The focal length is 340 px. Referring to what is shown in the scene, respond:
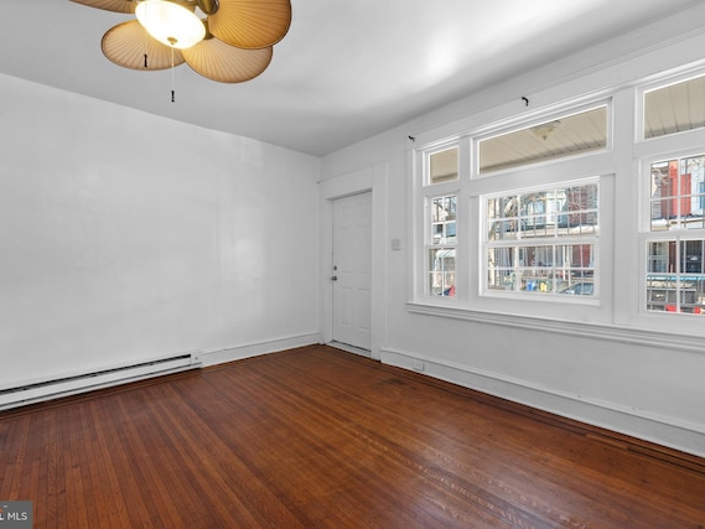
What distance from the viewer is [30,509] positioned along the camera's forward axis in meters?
1.68

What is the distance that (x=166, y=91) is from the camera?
3.09 m

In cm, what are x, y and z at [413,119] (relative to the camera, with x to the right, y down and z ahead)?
(67, -161, 380)

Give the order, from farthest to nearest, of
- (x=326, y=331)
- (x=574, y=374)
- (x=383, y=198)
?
(x=326, y=331) → (x=383, y=198) → (x=574, y=374)

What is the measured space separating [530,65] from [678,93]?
3.24 ft

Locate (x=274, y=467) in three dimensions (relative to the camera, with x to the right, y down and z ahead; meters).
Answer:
(-0.48, 1.24, 2.06)

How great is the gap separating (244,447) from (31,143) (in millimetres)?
3192

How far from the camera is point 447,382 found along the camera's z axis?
345cm

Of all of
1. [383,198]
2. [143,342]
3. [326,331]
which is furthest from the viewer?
[326,331]

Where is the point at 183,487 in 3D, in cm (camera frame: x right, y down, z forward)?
(-94, 124, 187)

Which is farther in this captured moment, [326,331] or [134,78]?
[326,331]

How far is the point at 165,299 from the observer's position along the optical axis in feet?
12.1

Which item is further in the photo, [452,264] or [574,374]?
[452,264]

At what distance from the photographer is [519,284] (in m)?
3.13

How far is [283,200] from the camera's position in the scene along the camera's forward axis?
4690 mm

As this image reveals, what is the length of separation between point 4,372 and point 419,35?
4.26m

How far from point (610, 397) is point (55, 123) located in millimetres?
5132

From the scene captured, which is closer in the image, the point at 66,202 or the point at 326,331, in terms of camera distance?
the point at 66,202

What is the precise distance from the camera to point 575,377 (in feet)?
8.83

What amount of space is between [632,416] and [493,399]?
952 millimetres

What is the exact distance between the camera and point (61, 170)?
10.1ft

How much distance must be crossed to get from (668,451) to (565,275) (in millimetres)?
1297

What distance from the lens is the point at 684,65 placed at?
2.23 metres
